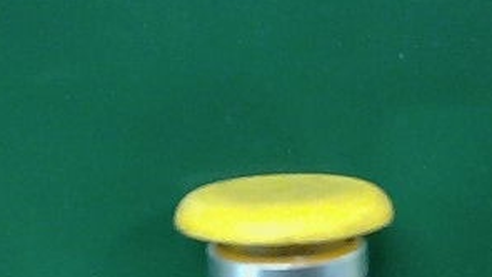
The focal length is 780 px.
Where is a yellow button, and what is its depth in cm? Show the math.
Pixel: (277, 207)
Opposite edges: (177, 210), (392, 210)
Size in the image = 392 - 177 = 215 px
Real size ≈ 3.9 cm
Depth = focal length * real size / size in the image = 780 * 3.9 / 215 = 14.1 cm
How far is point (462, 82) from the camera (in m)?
0.15
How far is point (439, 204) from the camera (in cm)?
15.5
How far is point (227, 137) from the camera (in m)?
0.15
